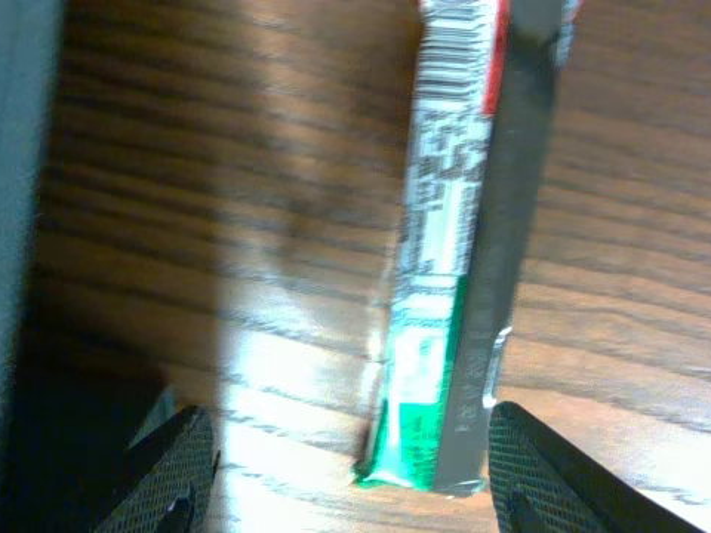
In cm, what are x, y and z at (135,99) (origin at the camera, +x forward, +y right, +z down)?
(11.0, -5.1, -3.9)

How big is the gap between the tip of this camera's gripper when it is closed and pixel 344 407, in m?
0.044

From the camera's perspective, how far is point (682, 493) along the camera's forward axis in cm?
15.5

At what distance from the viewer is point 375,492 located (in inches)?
5.83

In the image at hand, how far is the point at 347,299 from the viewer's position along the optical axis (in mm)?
128

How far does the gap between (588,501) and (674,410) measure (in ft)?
0.361

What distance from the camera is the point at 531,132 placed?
10.2 cm

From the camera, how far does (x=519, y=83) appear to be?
0.098 metres

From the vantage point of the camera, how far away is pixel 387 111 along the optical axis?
0.375 feet

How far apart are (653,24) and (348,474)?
14.3 centimetres

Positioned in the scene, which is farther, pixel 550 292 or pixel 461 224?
pixel 550 292

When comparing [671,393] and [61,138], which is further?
[671,393]

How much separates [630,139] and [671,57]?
2.0 centimetres

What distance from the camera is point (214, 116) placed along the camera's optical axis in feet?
0.369

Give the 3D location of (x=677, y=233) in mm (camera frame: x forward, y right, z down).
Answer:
(128, 85, -9)

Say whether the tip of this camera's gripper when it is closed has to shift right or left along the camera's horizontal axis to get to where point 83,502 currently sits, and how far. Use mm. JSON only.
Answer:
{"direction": "left", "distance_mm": 31}

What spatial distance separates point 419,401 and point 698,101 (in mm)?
100

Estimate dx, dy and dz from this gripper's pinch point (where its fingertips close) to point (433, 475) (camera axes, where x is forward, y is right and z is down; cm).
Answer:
(2.9, 2.3, 2.0)

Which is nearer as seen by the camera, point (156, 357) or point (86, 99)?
point (86, 99)

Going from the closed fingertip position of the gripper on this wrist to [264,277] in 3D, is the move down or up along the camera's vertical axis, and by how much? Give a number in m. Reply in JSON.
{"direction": "up", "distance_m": 0.032}

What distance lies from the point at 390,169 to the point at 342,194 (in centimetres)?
1.3

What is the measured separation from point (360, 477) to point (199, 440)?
0.193ft

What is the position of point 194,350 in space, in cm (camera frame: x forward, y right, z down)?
(13.0, -4.4, 2.3)

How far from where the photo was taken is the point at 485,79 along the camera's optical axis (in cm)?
9.6

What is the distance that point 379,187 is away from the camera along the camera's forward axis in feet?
0.392
